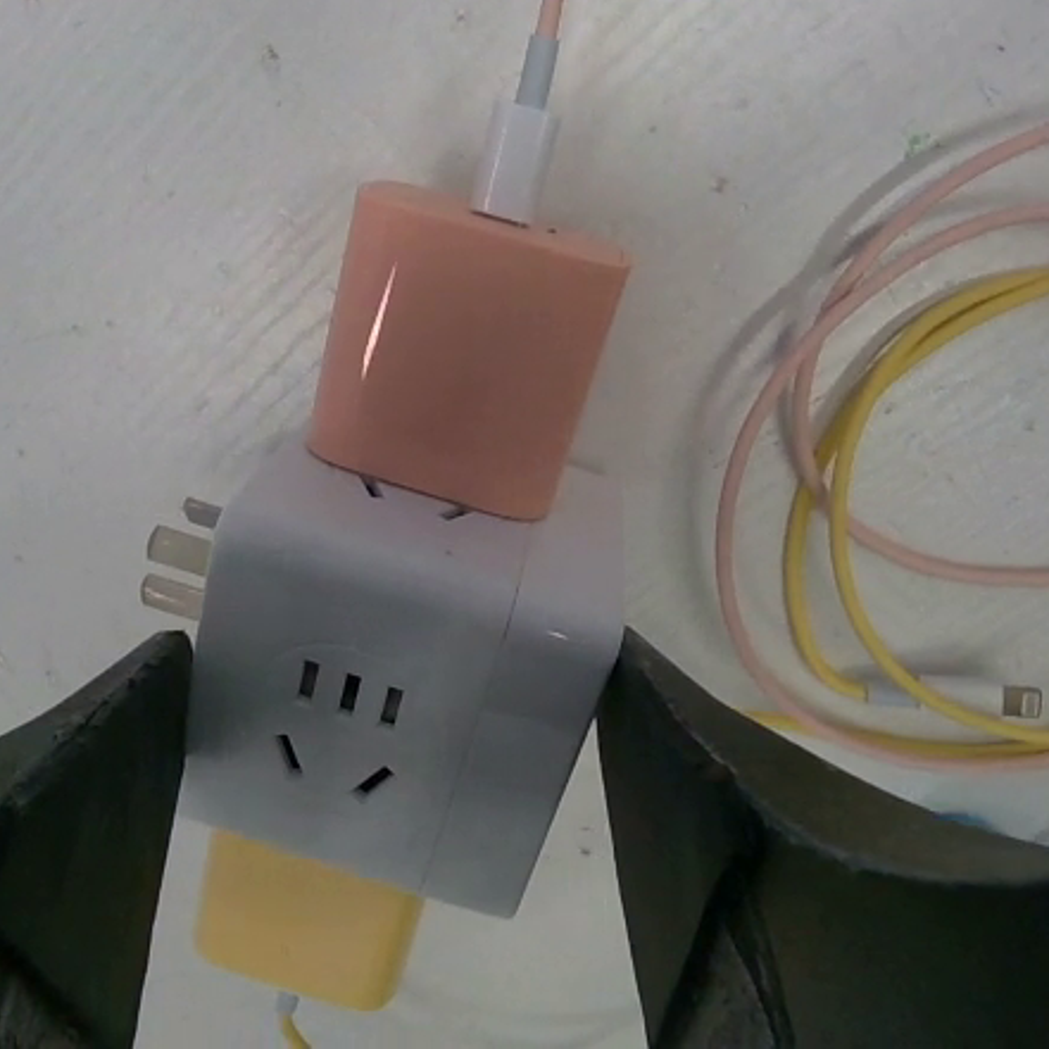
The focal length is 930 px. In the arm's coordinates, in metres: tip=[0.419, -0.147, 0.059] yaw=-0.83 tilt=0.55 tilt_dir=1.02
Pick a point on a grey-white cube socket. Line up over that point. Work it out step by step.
Grey-white cube socket: pixel (405, 650)
Where the gripper would land: (399, 638)
Offset right in the image ≈ 0.005 m
Offset up in the image ≈ 0.009 m
Image right, in the arm's axes = (cos(yaw), sin(yaw)) = (cos(-0.83), sin(-0.83)) = (0.675, -0.738)
Image up, in the arm's axes = (-sin(yaw), cos(yaw)) = (0.738, 0.675)
Move = offset right * image right + offset up * image up = 0.005 * (0.675, -0.738) + 0.009 * (0.738, 0.675) = (0.010, 0.002) m
New position = tip + move = (0.419, -0.147) + (0.010, 0.002) = (0.429, -0.145) m
Length of the move = sqrt(0.010^2 + 0.002^2) = 0.010 m
Lined up to begin with (within 0.02 m)? 0.010 < 0.02, so yes
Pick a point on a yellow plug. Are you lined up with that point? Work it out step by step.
Yellow plug: pixel (296, 924)
Where the gripper would land: (399, 638)
Offset right in the image ≈ -0.015 m
Offset up in the image ≈ -0.045 m
Image right, in the arm's axes = (cos(yaw), sin(yaw)) = (cos(-0.83), sin(-0.83)) = (0.675, -0.738)
Image up, in the arm's axes = (-sin(yaw), cos(yaw)) = (0.738, 0.675)
Move = offset right * image right + offset up * image up = -0.015 * (0.675, -0.738) + (-0.045) * (0.738, 0.675) = (-0.043, -0.019) m
New position = tip + move = (0.419, -0.147) + (-0.043, -0.019) = (0.376, -0.166) m
Length of the move = sqrt((-0.043)^2 + (-0.019)^2) = 0.047 m
Lined up (within 0.02 m)? 0.047 >= 0.02, so no
